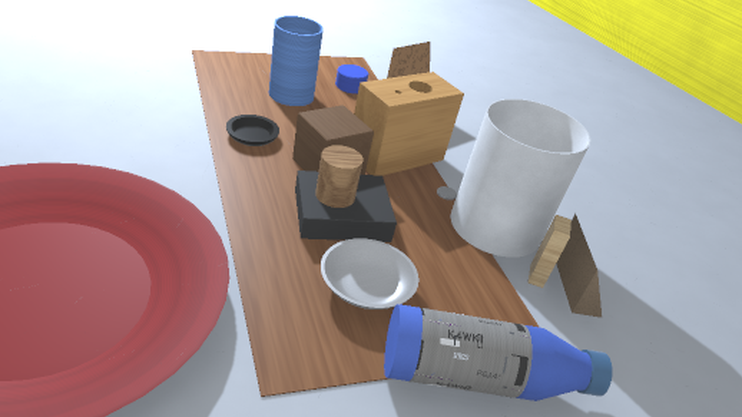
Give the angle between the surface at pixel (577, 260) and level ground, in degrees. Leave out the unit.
90
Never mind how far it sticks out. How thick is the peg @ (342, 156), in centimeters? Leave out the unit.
3.5
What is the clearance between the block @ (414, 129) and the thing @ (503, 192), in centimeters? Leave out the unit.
6.4
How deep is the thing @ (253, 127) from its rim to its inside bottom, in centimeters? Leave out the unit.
0.7
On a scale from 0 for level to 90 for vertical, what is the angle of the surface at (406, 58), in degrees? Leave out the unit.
72
